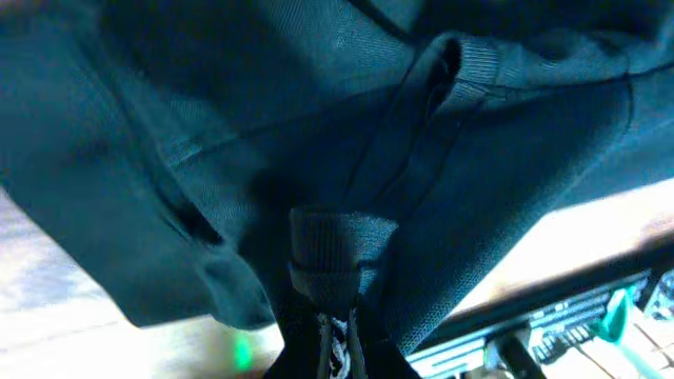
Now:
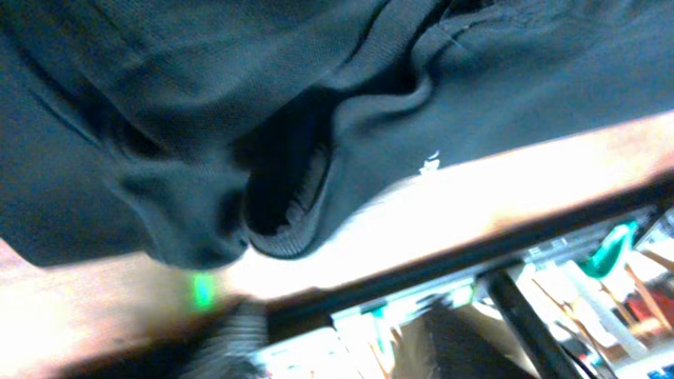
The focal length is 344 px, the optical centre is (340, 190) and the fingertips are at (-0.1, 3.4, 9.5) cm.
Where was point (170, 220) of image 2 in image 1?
[231, 294]
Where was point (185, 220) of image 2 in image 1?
[241, 294]
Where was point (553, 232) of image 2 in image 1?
[554, 296]
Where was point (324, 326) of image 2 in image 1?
out of view
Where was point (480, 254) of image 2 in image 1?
[487, 318]
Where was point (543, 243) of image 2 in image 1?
[546, 308]
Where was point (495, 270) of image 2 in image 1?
[503, 333]
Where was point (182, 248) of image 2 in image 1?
[237, 314]
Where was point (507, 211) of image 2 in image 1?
[508, 278]
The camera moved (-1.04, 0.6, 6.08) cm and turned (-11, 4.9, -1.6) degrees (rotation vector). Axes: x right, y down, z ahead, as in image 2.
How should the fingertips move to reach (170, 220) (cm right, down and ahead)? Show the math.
Match in image 1: (231, 294)
Lens distortion: small
Corrected for the turn = (231, 294) rotated by (11, -4.9, 1.6) degrees = (200, 224)
Shift in x = 200 − 170 = 30 px
Pixels from centre = 200 − 340 = -140 px
Depth = (focal length × move right − pixels from centre × move ahead) ÷ shift = (344 × (-1.04) − (-140) × 6.08) ÷ 30 = (-357.76 − (-851.2)) ÷ 30 = 493.44 ÷ 30 = 16.4 cm
Right of the camera = (x − centre x) × depth ÷ focal length = (170 − 340) × 16.4 ÷ 344 = -8.1 cm
Down from the camera = (y − centre y) × depth ÷ focal length = (220 − 190) × 16.4 ÷ 344 = 1.4 cm
From the fingertips = (right, down, depth) − fingertips = (-8.1, 1.4, 16.4) − (-0.1, 3.4, 9.5) = (-8.0, -2.0, 6.9) cm
Between the fingers? no
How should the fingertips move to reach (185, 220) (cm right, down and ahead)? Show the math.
Match in image 1: (241, 294)
Lens distortion: small
Corrected for the turn = (241, 294) rotated by (11, -4.9, 1.6) degrees = (211, 224)
Shift in x = 211 − 185 = 26 px
Pixels from centre = 211 − 340 = -129 px
Depth = (focal length × move right − pixels from centre × move ahead) ÷ shift = (344 × (-1.04) − (-129) × 6.08) ÷ 26 = (-357.76 − (-784.32)) ÷ 26 = 426.56 ÷ 26 = 16.4 cm
Right of the camera = (x − centre x) × depth ÷ focal length = (185 − 340) × 16.4 ÷ 344 = -7.4 cm
Down from the camera = (y − centre y) × depth ÷ focal length = (220 − 190) × 16.4 ÷ 344 = 1.4 cm
From the fingertips = (right, down, depth) − fingertips = (-7.4, 1.4, 16.4) − (-0.1, 3.4, 9.5) = (-7.3, -2.0, 6.9) cm
Between the fingers? no
